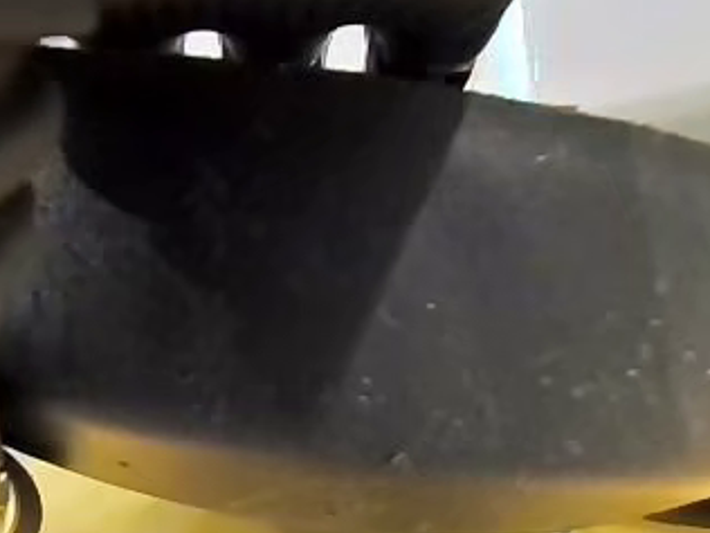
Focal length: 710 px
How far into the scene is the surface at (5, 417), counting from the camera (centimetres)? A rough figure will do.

9 centimetres

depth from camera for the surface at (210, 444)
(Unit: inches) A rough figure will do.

3 inches

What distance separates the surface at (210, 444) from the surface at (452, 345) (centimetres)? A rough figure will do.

3 centimetres

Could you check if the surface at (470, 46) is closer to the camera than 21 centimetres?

yep

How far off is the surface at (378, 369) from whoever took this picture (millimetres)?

89 millimetres

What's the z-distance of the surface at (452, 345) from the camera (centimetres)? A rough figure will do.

9 centimetres

